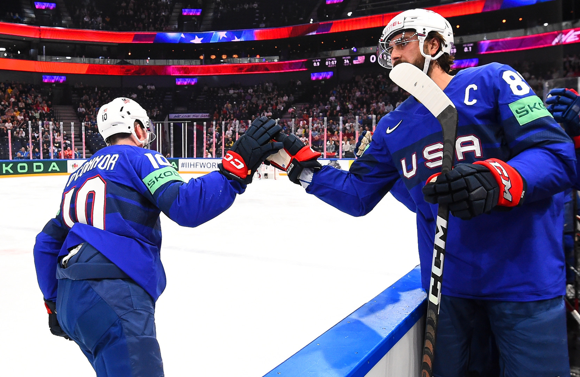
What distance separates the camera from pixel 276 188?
36.2 feet

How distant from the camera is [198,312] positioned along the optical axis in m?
2.94

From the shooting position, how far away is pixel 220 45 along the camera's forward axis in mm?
29331

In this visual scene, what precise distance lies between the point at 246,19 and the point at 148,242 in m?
30.1

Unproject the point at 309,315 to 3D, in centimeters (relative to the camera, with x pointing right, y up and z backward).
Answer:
(12, -78, -284)

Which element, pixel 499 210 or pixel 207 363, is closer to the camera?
pixel 499 210

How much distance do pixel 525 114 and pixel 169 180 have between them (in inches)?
42.0

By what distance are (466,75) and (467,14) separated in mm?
23286

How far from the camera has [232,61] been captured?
1126 inches

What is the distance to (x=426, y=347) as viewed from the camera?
1.31 metres

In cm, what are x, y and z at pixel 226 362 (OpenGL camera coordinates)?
(-30, -84, -223)

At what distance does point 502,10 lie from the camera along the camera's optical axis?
2149 cm

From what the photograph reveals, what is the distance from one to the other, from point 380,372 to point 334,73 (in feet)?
88.0

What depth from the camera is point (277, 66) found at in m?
27.9

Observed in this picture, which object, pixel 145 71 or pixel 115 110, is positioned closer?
pixel 115 110

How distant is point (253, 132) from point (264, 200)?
7080 millimetres

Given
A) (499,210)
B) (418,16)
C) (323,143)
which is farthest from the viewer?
(323,143)

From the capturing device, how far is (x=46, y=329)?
2663mm

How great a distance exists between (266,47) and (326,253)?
2598cm

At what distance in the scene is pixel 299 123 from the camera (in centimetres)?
1760

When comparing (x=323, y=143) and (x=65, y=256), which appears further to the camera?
(x=323, y=143)

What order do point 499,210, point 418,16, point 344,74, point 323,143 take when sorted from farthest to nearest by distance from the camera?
point 344,74, point 323,143, point 418,16, point 499,210

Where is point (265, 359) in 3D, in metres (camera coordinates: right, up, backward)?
(-0.12, -0.83, -2.24)
